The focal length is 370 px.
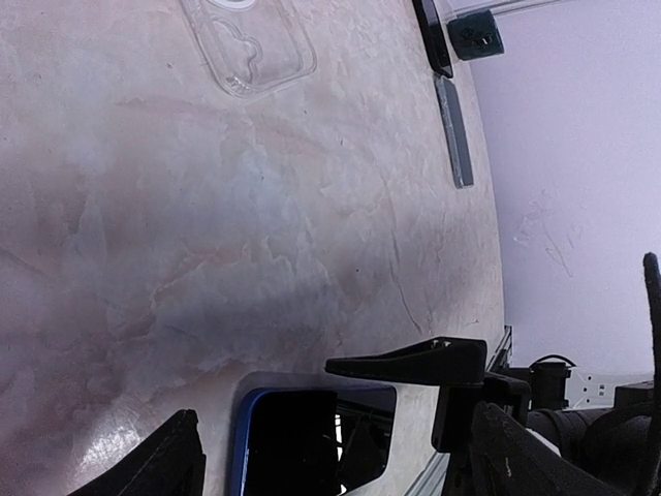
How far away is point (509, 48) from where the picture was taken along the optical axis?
68.1 cm

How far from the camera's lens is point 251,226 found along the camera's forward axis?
164mm

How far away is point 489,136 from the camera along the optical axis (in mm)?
739

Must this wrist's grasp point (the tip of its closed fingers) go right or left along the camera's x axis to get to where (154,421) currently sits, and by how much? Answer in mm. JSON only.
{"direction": "left", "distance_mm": 67}

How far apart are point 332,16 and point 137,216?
0.701 ft

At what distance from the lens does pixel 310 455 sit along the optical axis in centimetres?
17.4

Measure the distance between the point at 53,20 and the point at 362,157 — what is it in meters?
0.21

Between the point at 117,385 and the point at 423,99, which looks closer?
the point at 117,385

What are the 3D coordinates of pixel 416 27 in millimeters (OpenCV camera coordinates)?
(110, -287, 405)

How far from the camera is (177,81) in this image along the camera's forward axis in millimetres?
133

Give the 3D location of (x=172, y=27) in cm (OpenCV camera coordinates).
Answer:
(-7.0, -9.7, 12.9)

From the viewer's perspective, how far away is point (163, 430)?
78 millimetres

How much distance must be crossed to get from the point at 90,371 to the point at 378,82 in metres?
0.29

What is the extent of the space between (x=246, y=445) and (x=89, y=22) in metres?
0.18

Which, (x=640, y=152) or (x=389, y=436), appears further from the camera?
(x=640, y=152)

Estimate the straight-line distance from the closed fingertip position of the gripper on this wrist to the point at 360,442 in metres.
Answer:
0.14

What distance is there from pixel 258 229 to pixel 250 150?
0.125 ft

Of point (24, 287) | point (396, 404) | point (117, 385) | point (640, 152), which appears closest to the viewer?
point (24, 287)

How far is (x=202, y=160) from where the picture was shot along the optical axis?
0.470ft

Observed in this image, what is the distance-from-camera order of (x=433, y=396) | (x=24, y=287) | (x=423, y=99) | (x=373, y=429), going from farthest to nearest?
(x=423, y=99) > (x=433, y=396) > (x=373, y=429) > (x=24, y=287)

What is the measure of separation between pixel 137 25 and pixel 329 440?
22.8 cm

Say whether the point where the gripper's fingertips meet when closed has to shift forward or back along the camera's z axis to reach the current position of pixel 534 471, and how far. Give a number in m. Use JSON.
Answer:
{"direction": "back", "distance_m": 0.036}

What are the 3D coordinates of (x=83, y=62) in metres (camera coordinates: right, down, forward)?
(-0.089, -0.067, 0.098)

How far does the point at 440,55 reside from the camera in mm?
432

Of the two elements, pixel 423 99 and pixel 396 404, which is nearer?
pixel 396 404

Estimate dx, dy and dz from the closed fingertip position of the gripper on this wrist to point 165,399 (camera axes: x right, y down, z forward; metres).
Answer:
(-0.063, 0.006, 0.025)

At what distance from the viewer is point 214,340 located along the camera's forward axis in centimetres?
14.2
